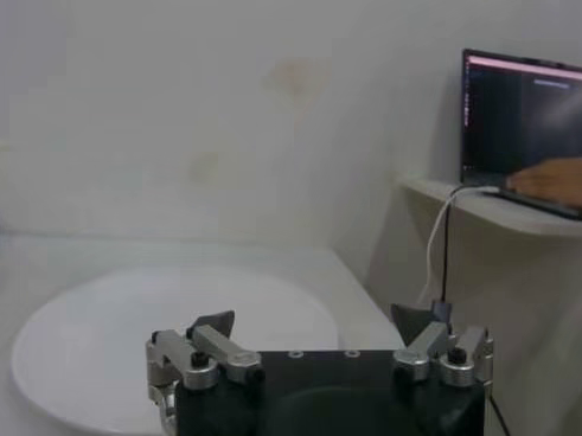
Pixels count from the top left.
<question>For this image, determine the depth of the spot at x=274, y=83. Measure in millimetres. Roughly is fine. Say it as you would aloud.</question>
<answer>Seven hundred three millimetres.</answer>
<question>For this image, determine the depth of the spot at x=396, y=174. Measure in millimetres. Roughly is fine. Say it as you would aloud.</question>
<answer>Seven hundred seventy-eight millimetres.</answer>
<question>For this image, determine the depth of the spot at x=390, y=376. Measure in millimetres. Roughly is fine. Say it as you would aloud.</question>
<answer>One hundred forty-nine millimetres.</answer>
<question>For this image, determine the depth of the spot at x=11, y=51. Measure in millimetres. Roughly is fine. Say it as you would aloud.</question>
<answer>Six hundred forty-six millimetres.</answer>
